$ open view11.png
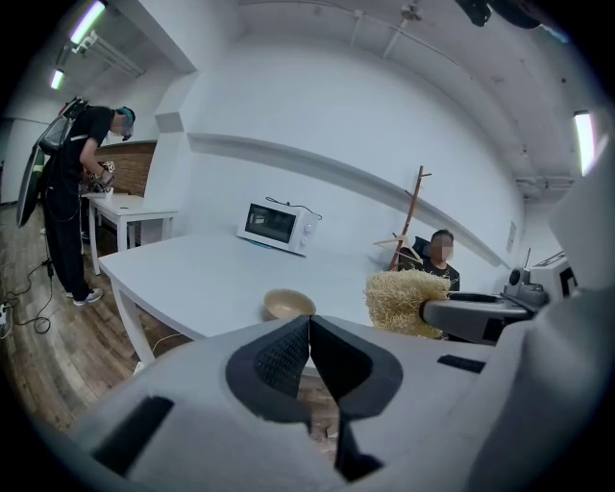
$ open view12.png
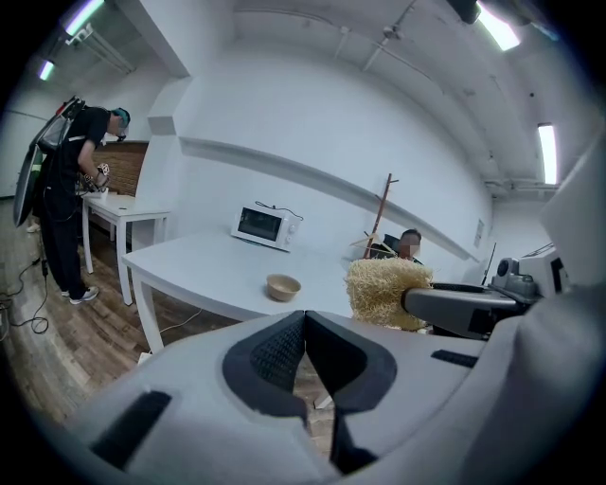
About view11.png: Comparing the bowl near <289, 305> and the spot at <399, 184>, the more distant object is the spot at <399, 184>.
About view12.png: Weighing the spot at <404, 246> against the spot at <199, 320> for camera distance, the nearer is the spot at <199, 320>.
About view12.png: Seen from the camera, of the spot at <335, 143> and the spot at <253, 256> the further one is the spot at <335, 143>.
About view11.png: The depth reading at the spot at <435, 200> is 109.6 cm.
